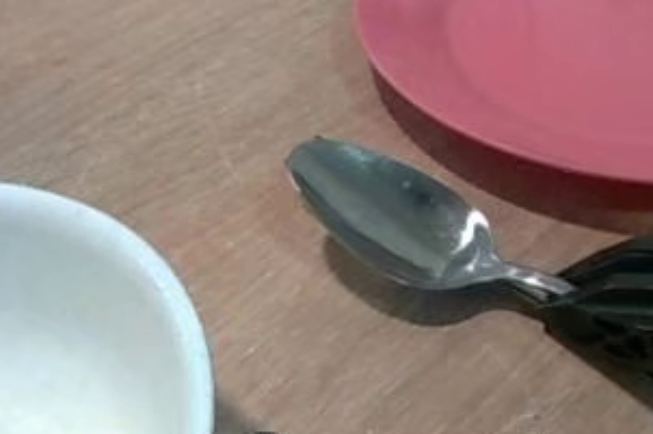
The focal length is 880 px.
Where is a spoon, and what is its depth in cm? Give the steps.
Position in the image: (396, 217)
Edges: (291, 151), (499, 284)
Size in the image = √((499 − 291)² + (284 − 151)²) = 247 px
Actual size ≈ 7.7 cm
Distance from the camera = focal length × actual size / size in the image = 880 × 7.7 / 247 = 27.4 cm
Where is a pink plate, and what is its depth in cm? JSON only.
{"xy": [574, 20], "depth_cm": 34.3}
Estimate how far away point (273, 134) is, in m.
0.306
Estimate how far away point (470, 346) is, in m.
0.246
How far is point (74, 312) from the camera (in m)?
0.221
